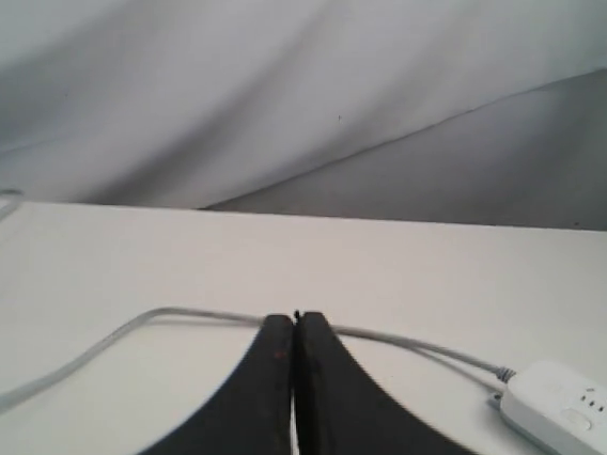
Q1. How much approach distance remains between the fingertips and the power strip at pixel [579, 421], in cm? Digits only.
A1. 19.4

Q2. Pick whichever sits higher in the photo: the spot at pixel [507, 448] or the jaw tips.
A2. the jaw tips

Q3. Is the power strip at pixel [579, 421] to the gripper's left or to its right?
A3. right

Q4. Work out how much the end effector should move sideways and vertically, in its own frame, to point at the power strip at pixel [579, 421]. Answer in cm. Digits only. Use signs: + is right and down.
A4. (19.7, 17.6)

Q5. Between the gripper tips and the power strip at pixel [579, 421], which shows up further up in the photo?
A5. the gripper tips

